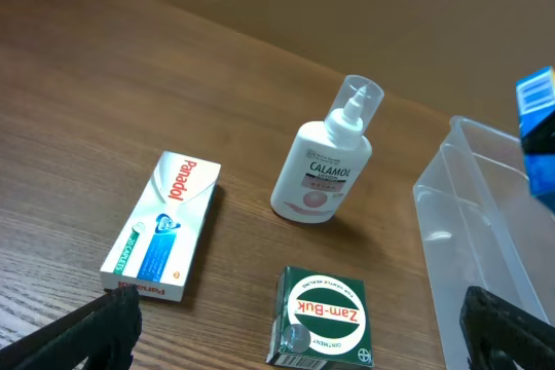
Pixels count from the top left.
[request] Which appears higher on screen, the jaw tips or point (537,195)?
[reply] point (537,195)
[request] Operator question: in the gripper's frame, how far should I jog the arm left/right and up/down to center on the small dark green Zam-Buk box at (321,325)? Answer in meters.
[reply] right: 0.013 m / down: 0.107 m
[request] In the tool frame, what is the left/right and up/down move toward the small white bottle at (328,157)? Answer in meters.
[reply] right: 0.020 m / down: 0.020 m
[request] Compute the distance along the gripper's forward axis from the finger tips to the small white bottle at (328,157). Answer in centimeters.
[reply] ~16.7 cm
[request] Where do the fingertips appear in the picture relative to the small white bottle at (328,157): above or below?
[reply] below
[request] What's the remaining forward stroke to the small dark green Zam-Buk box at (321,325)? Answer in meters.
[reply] ~0.086 m
